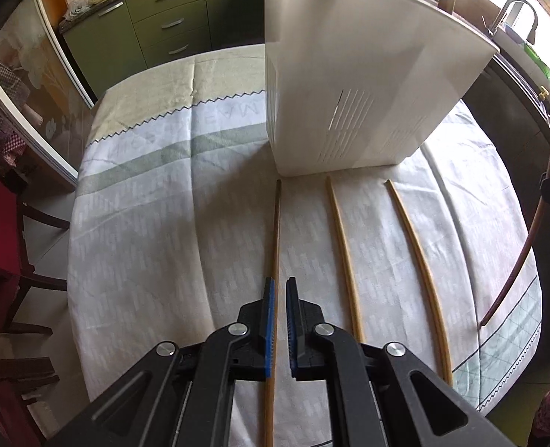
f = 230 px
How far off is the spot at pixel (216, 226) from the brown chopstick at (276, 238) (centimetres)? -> Roughly 4.7 centimetres.
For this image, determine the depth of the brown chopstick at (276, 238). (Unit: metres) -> I'd estimate 0.171 metres.
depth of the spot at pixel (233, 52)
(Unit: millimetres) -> It's about 261 millimetres away.
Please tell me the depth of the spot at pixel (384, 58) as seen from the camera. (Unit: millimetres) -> Approximately 79 millimetres.
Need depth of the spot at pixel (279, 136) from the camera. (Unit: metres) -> 0.140 metres or so.
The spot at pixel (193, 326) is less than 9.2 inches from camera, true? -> yes
